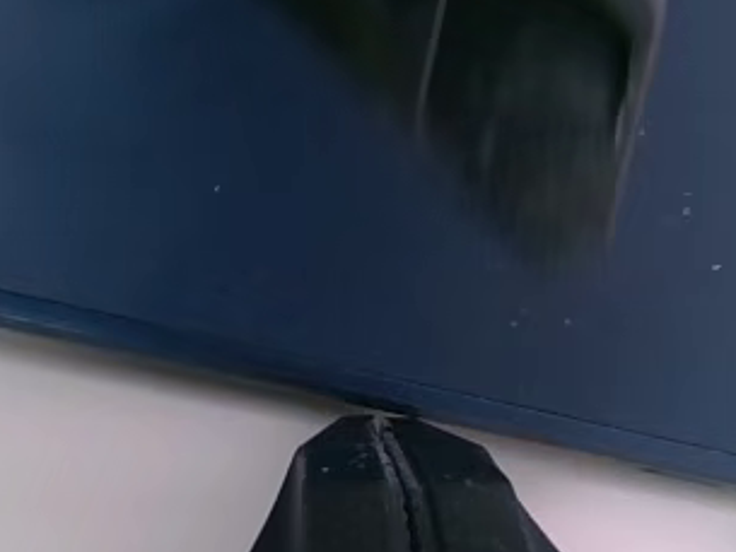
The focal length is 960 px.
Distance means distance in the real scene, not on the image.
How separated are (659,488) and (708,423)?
0.042ft

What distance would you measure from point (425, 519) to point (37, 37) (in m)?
0.057

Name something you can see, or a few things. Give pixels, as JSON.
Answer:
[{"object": "phone", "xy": [382, 167]}]

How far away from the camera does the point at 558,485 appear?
10.4 cm

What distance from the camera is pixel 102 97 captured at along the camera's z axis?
3.53 inches

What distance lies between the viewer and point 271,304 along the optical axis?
0.091 m

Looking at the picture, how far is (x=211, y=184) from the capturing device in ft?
0.299

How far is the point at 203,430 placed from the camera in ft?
0.325

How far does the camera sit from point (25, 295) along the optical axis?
0.085 m

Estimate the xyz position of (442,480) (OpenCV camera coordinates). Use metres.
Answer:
(0.006, 0.016, 0.073)

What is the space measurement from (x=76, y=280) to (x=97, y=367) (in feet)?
0.051

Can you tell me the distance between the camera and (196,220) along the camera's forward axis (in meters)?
0.090

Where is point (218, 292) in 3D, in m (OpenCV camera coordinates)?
(-0.014, 0.002, 0.089)

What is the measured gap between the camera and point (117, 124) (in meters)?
0.090
